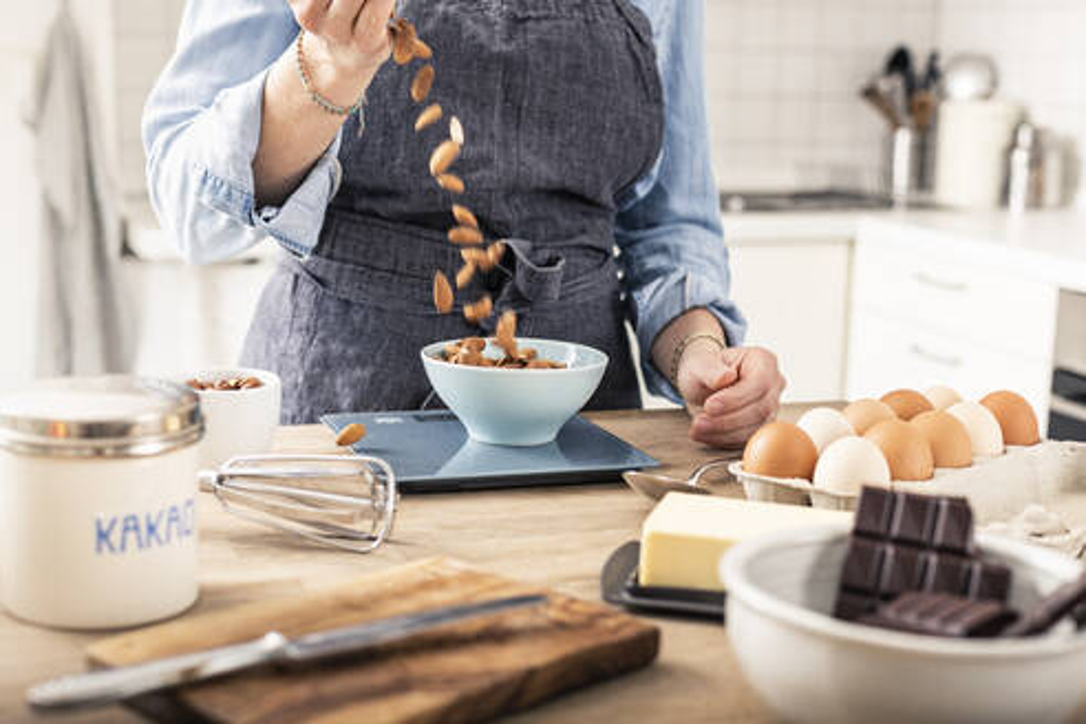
**Decide: the black digital kitchen scale or the block of butter, larger in actual size.
[1] the black digital kitchen scale [2] the block of butter**
1

**Check the length of the kitchen knife.
[1] 0.07 meters [2] 0.24 meters [3] 0.13 meters [4] 0.47 meters**
2

**Quick one: the kitchen knife or the blue ceramic bowl at (517, 391), which is farther out from the camera?
[1] the blue ceramic bowl [2] the kitchen knife**
1

**Need to know the nearer one: the block of butter or the black digital kitchen scale.
[1] the black digital kitchen scale [2] the block of butter**
2

